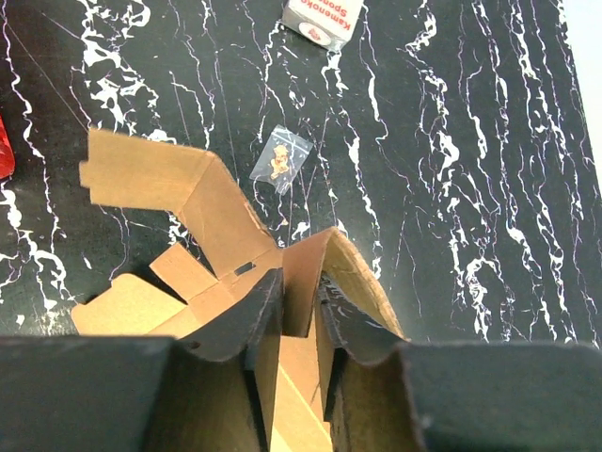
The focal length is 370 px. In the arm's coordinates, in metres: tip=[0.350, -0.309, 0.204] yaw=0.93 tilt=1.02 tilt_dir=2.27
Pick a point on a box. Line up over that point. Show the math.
Box: pixel (326, 23)
Where the gripper would land: (297, 276)
Gap right in the picture ≈ 0.084 m
Gap up in the picture ≈ 0.240 m
Picture right, in the arm's axes = (cos(yaw), sin(yaw)) = (cos(0.93), sin(0.93)) = (0.598, 0.802)
Picture up, in the arm's axes = (-sin(yaw), cos(yaw)) = (-0.802, 0.598)
Move = gap right · picture right + gap up · picture up = 0.084 · (0.598, 0.802) + 0.240 · (-0.802, 0.598) = (-0.142, 0.211) m
Goal = tip + move = (0.350, -0.309) + (-0.142, 0.211) = (0.208, -0.098) m
Length of the move = √((-0.142)² + 0.211²) = 0.254 m
Already lined up (within 0.02 m)? 0.254 ≥ 0.02, so no
